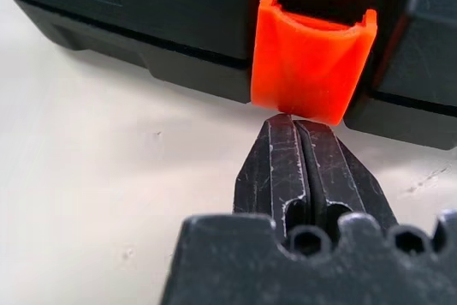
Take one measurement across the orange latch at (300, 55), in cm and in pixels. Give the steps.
True span ~ 2.5 cm
Edges: (254, 44), (363, 70)
Apparent span = sqrt((363 - 254)**2 + (70 - 44)**2) = 112 px
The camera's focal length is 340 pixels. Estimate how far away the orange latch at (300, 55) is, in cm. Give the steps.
Distance from the camera = focal length * true span / apparent span = 340 * 2.5 / 112 = 7.6 cm
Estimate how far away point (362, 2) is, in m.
0.075
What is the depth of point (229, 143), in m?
0.118
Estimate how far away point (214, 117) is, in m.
0.123
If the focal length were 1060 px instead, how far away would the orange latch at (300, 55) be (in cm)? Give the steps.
Distance from the camera = focal length * true span / apparent span = 1060 * 2.5 / 112 = 23.7 cm
